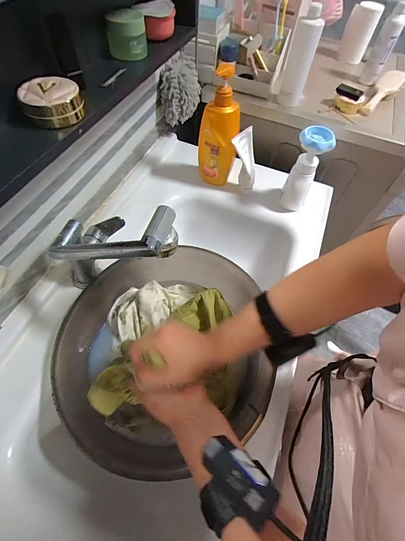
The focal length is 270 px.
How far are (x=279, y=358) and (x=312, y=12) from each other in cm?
71.5

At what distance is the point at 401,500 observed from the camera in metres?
0.17

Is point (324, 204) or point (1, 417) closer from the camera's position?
point (1, 417)

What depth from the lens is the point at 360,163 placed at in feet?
2.48

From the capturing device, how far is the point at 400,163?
716mm

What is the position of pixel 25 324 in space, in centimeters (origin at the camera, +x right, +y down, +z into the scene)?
(-31.5, 9.6, 48.8)

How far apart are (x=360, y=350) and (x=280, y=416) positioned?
200 millimetres

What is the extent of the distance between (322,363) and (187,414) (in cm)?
31.4

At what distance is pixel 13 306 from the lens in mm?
484

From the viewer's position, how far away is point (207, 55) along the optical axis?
70.5cm

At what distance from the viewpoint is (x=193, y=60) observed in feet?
2.31

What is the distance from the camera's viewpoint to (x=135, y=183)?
69.6 cm

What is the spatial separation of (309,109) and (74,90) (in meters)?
0.64

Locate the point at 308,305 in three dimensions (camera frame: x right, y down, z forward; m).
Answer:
(0.123, 0.041, 0.320)

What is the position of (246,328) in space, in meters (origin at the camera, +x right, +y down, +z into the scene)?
(0.057, 0.076, 0.360)

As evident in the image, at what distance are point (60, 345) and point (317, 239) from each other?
626 mm

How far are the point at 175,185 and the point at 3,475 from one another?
0.66m

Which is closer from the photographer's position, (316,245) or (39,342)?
(39,342)

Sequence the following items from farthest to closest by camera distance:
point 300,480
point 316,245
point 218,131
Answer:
point 316,245, point 218,131, point 300,480

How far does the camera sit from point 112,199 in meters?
0.65

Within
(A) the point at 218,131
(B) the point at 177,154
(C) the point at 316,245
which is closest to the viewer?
(A) the point at 218,131

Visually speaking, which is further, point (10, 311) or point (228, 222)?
point (228, 222)

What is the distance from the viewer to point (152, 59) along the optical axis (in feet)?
1.56
